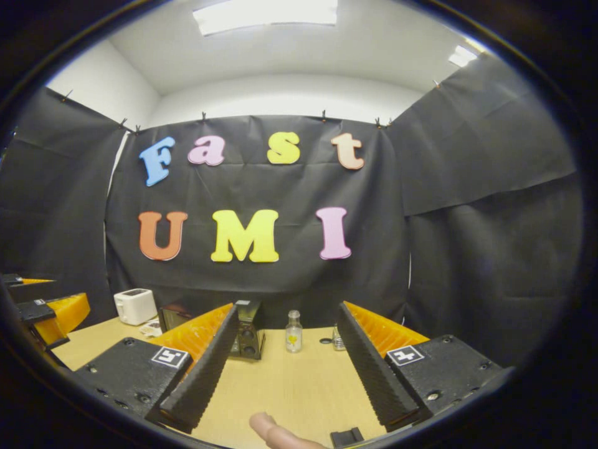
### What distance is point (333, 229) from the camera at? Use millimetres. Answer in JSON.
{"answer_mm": 1088}

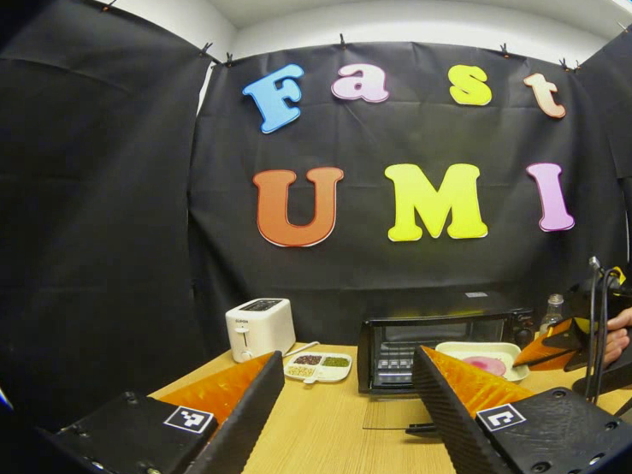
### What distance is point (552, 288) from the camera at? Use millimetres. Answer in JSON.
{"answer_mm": 699}

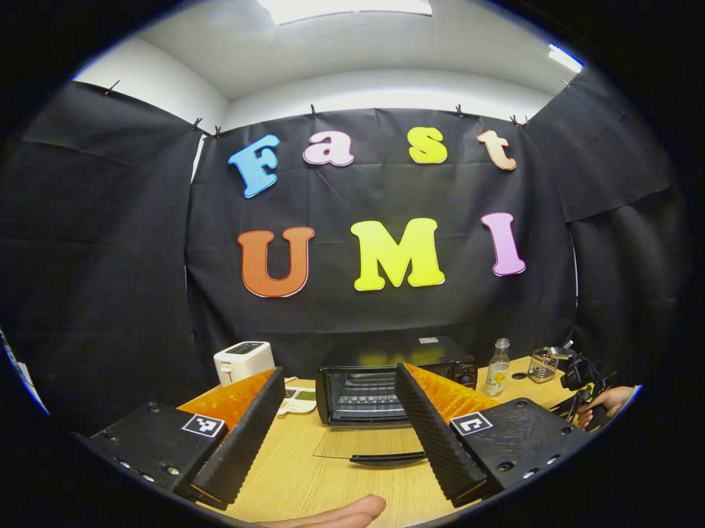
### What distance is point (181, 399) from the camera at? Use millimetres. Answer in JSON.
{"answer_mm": 656}

